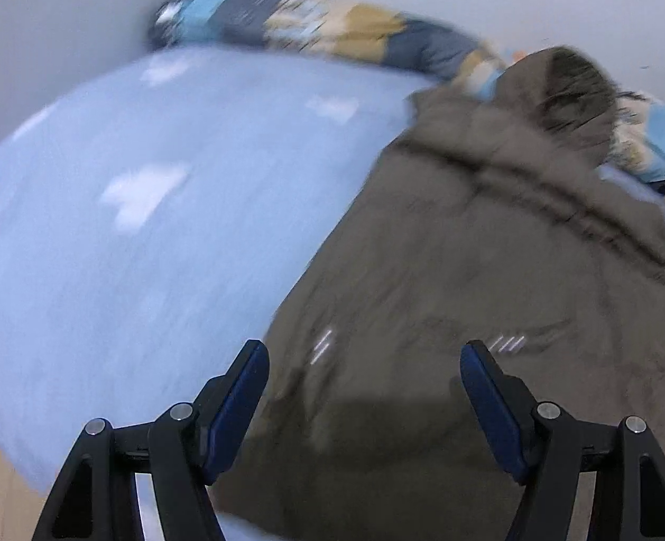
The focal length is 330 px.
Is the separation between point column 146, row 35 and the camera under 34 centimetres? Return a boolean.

false

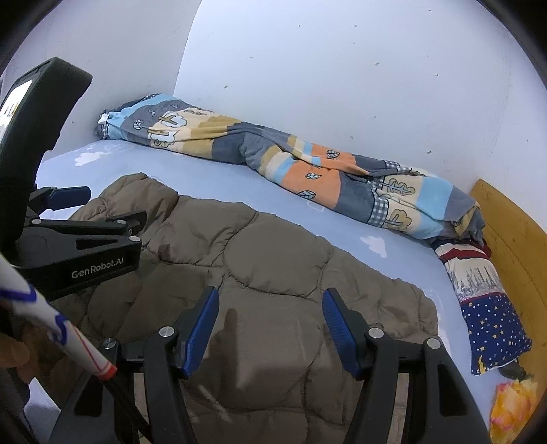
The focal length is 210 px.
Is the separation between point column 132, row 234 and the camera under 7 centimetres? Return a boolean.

false

